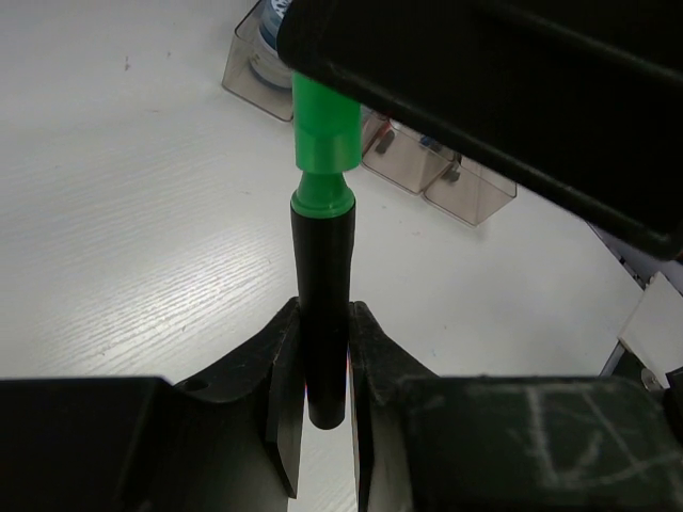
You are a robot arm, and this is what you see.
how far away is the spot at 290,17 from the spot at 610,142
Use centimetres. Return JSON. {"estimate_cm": 6.3}
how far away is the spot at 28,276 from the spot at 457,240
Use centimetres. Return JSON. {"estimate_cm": 37.6}
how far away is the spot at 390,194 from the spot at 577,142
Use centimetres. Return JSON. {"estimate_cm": 37.3}
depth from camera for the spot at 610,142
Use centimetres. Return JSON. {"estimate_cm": 6.8}
